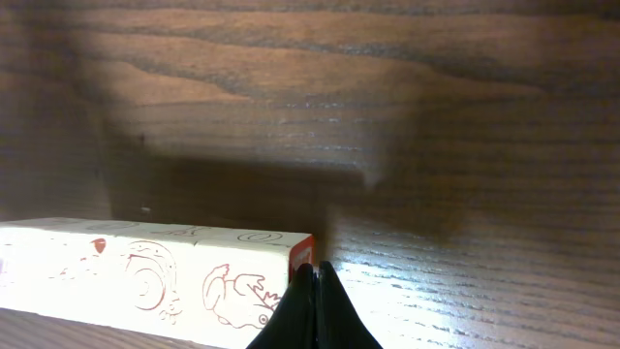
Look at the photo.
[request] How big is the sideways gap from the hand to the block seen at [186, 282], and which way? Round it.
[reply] 3 centimeters to the left, more or less.
